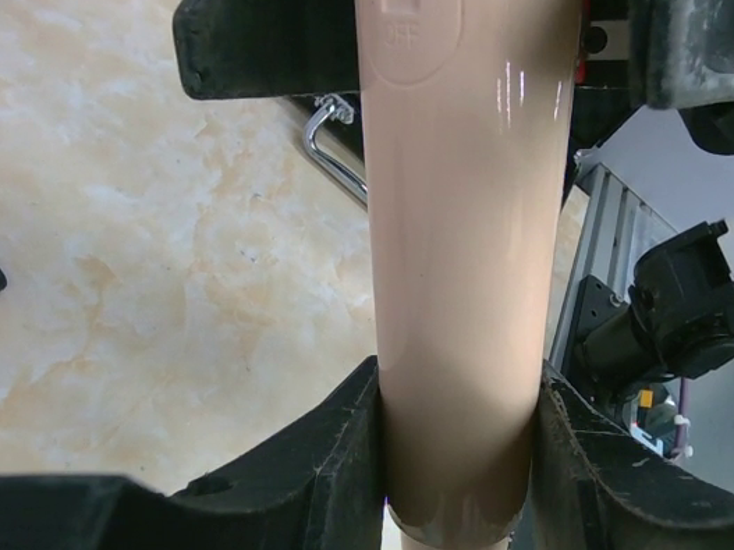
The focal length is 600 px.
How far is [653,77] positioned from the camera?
0.062 meters

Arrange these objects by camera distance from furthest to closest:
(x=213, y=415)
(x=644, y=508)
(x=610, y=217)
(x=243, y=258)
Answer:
(x=610, y=217), (x=243, y=258), (x=213, y=415), (x=644, y=508)

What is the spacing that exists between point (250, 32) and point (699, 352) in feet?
1.240

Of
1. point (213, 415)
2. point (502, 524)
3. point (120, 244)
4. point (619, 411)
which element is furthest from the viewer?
point (619, 411)

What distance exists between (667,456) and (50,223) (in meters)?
0.471

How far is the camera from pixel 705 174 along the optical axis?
0.663 meters

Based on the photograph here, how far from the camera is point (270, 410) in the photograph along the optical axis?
33.6cm

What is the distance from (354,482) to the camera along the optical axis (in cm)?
9.1

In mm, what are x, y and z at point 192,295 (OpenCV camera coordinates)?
(-95, 12, 353)

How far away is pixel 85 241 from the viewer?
13.40 inches

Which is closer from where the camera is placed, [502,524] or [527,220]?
[527,220]

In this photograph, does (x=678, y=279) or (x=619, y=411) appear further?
(x=619, y=411)

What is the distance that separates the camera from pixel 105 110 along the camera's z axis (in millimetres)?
394

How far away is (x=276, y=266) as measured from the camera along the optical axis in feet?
1.284

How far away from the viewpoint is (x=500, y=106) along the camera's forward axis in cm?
8.6

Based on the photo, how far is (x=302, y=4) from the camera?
0.113m

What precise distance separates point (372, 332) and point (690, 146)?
0.481m

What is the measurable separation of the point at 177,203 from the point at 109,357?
0.109 m

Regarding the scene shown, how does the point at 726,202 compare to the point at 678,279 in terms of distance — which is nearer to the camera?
the point at 678,279

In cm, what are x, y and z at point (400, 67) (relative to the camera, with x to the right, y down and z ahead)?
(0.5, -3.0, 8.7)

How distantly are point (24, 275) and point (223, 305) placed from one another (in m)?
0.095

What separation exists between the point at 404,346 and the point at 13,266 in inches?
10.79

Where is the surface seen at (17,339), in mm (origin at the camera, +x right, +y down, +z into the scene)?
(-158, 30, 298)
